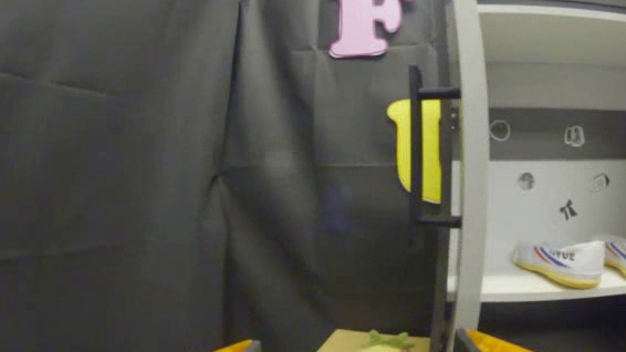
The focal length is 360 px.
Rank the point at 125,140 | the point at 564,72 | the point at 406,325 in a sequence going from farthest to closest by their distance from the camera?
the point at 406,325
the point at 125,140
the point at 564,72

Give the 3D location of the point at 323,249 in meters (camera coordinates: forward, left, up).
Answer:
(1.090, -0.030, -0.262)

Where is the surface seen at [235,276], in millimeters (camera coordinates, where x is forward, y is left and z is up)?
(1159, 274, -390)

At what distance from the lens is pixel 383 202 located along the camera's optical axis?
102.7 centimetres

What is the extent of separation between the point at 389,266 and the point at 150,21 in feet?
3.55

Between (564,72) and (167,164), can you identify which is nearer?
(564,72)

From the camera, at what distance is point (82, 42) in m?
0.66

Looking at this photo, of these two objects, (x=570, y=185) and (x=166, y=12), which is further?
(x=166, y=12)

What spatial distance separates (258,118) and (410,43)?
1.855 feet

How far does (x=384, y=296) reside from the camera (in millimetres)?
1041

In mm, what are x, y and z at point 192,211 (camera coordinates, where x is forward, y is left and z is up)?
(1006, 358, -121)

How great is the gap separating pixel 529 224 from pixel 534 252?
0.641 ft

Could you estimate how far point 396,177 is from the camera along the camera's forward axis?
101.1 centimetres

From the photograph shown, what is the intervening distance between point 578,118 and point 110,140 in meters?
1.10

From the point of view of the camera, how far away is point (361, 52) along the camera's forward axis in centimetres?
107.9

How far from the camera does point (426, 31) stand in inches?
39.58

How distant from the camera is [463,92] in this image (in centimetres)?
20.3

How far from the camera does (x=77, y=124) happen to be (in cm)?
67.5

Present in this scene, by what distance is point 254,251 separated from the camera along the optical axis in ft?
3.76

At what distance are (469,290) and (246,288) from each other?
1069mm

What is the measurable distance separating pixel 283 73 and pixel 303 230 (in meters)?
0.59

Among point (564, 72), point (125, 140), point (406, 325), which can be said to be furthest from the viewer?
point (406, 325)

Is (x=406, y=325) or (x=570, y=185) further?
(x=406, y=325)
